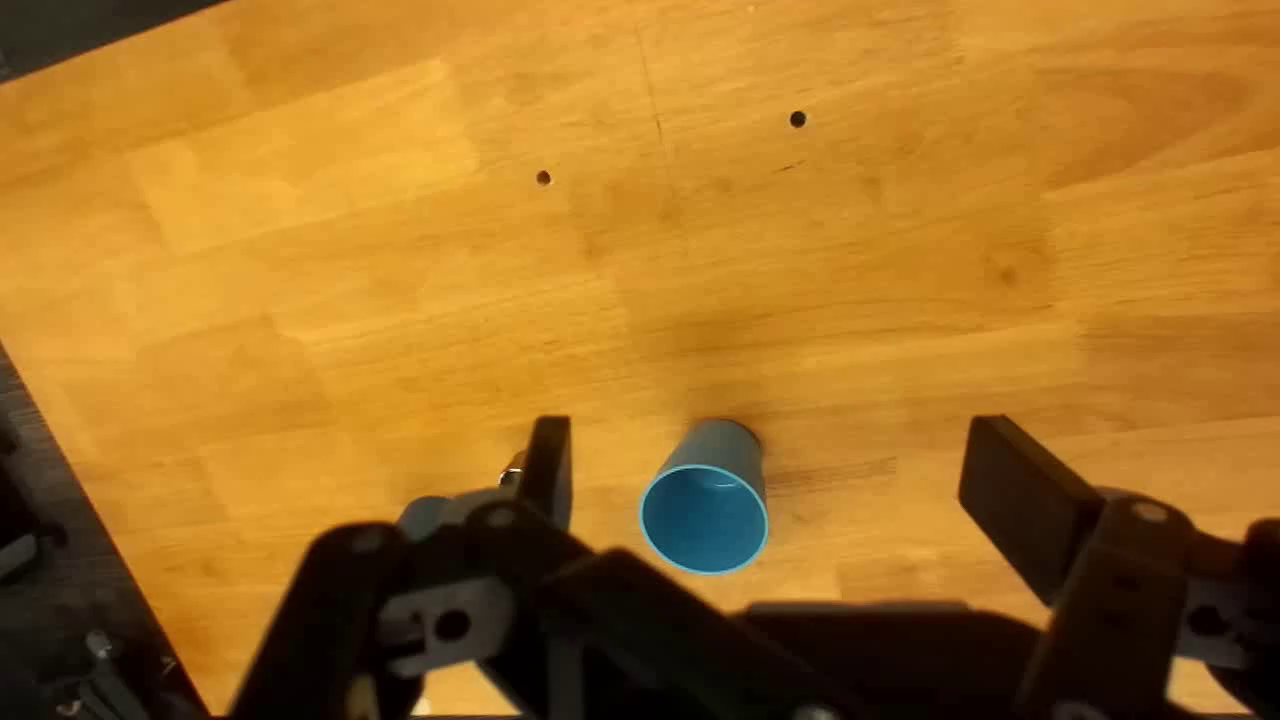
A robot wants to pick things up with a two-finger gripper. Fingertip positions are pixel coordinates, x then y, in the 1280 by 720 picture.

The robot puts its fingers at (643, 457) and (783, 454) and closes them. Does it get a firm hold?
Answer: No

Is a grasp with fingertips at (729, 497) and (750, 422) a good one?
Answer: Yes

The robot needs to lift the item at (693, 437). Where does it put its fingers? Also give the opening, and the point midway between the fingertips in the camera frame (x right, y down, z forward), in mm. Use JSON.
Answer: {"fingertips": [[706, 485], [730, 410]], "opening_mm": 56, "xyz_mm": [47, 53, 452]}

